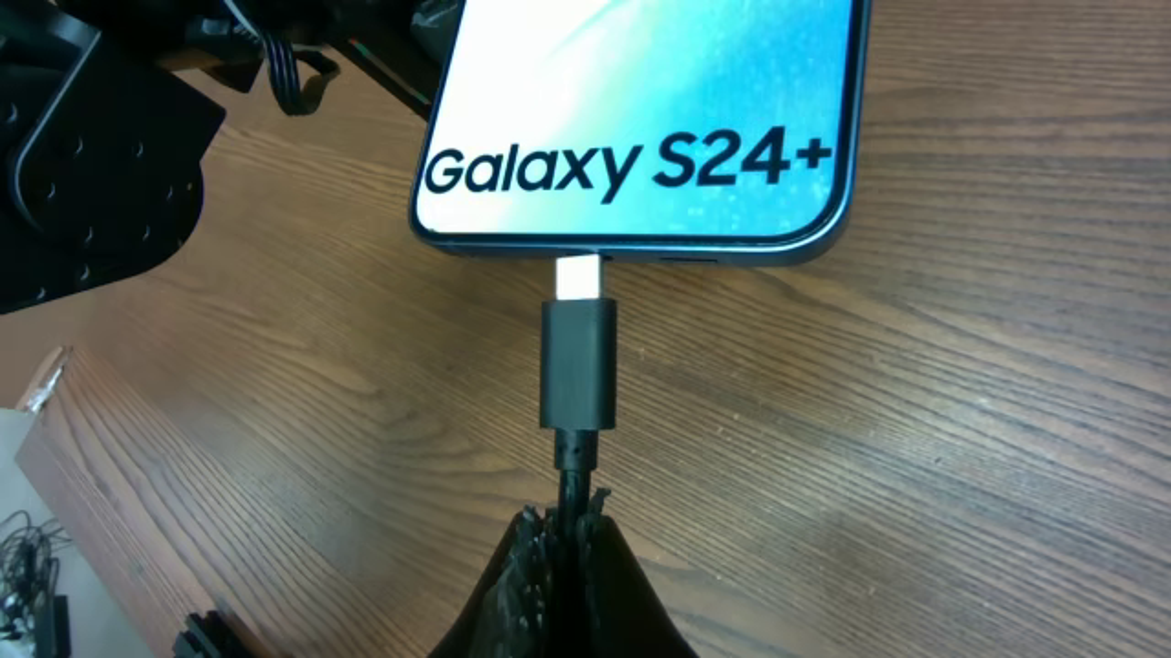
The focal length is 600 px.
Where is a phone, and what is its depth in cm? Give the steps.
Pixel: (644, 128)
Edge pixels: (429, 132), (857, 132)
Apparent size = 857 - 429 = 428 px
Actual size ~ 7.2 cm
Distance from the camera = focal length * actual size / apparent size = 600 * 7.2 / 428 = 10.1 cm
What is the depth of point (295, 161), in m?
0.565
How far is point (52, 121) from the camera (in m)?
0.146
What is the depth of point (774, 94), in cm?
8.6
